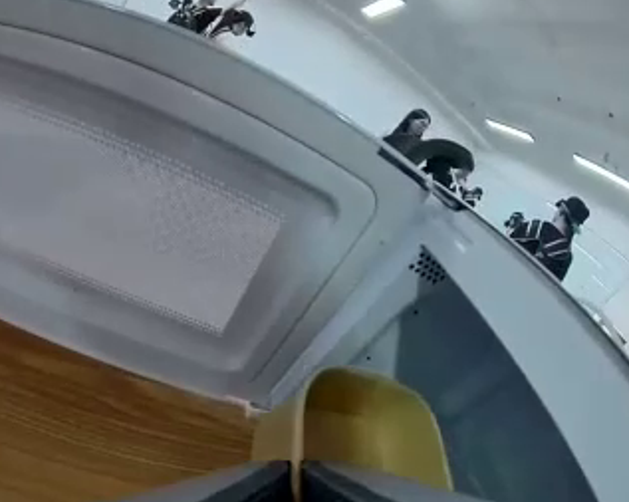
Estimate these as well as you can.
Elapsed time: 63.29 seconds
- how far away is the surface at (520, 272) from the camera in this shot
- around 116 millimeters
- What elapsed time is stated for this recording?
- 63.29 seconds
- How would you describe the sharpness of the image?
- Somewhat soft and low in resolution.
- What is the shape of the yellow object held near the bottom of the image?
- It is box-like with rounded corners and an open side.
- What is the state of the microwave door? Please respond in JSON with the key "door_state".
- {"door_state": "open"}
